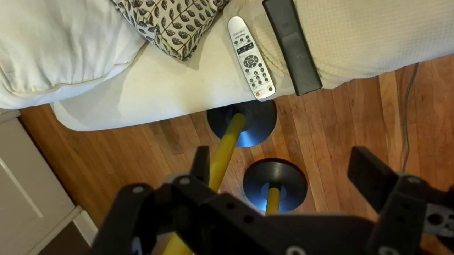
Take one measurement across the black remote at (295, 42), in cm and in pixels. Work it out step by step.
True size ≈ 4.6 cm
Endpoints: (281, 48), (305, 39)
Size in the image = √((305 − 281)² + (48 − 39)²) = 26 px
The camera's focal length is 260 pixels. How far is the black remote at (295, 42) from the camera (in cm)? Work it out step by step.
Distance from the camera = focal length × true size / size in the image = 260 × 4.6 / 26 = 46.0 cm
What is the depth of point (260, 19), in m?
0.515
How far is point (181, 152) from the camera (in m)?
1.469
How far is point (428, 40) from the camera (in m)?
0.464
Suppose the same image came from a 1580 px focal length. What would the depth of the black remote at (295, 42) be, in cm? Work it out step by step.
Distance from the camera = focal length × true size / size in the image = 1580 × 4.6 / 26 = 279.5 cm
